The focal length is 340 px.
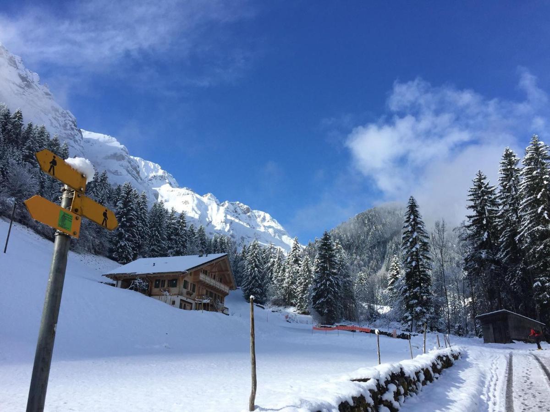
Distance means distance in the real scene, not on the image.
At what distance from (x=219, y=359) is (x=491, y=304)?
3843cm

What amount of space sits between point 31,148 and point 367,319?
72708 mm

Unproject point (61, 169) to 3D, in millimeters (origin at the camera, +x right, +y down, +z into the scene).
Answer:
(-2563, -443, 4121)

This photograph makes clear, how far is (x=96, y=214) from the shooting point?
15.2 feet

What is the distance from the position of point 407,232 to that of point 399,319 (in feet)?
52.5

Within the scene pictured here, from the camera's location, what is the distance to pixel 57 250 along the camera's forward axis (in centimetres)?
391

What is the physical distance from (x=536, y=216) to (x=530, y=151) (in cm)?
730

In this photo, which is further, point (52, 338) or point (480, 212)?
point (480, 212)

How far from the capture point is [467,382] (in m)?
13.3

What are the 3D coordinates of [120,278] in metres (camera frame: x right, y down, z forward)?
(-19.32, 9.07, 42.84)

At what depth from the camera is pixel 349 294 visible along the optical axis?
60.7 metres

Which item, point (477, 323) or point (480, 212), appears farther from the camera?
point (477, 323)

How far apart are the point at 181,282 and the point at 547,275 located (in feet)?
124

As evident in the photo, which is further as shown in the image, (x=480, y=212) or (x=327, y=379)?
(x=480, y=212)

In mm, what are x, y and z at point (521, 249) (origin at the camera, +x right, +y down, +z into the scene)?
(26105, 4581, 36281)

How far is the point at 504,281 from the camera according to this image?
40.1m

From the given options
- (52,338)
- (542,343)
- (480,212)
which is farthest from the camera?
(480,212)

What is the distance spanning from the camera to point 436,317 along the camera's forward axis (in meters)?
44.2

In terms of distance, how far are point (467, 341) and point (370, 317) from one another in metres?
28.8

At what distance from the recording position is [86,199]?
4434mm

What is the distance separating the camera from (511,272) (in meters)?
38.9

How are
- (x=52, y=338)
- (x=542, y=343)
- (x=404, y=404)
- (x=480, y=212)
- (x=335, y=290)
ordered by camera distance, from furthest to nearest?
1. (x=335, y=290)
2. (x=480, y=212)
3. (x=542, y=343)
4. (x=404, y=404)
5. (x=52, y=338)

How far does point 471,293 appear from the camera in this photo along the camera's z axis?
47.9 m
